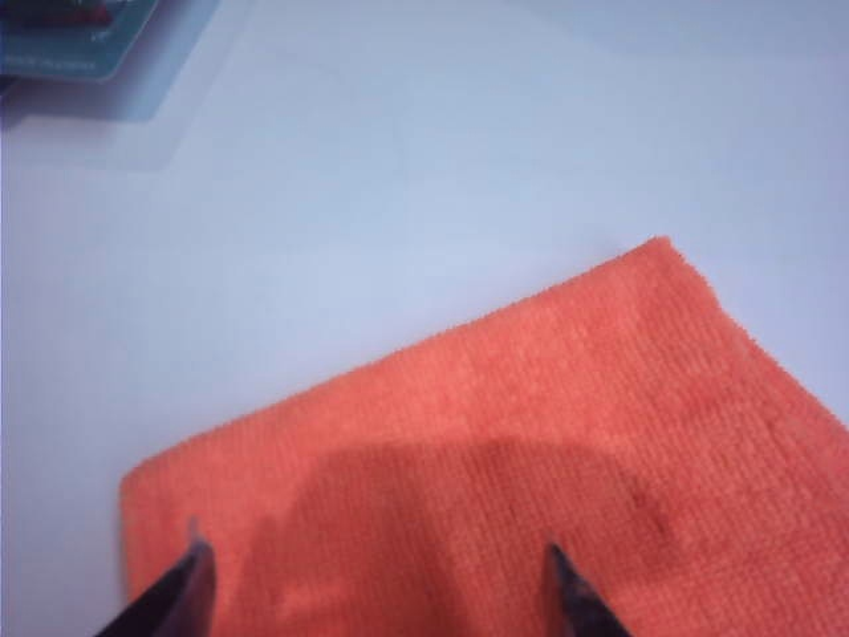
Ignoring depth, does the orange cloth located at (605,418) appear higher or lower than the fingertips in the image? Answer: Higher.
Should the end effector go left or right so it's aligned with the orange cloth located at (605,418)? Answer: Right.
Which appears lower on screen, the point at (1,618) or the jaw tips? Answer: The point at (1,618).
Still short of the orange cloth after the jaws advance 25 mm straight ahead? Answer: Yes.
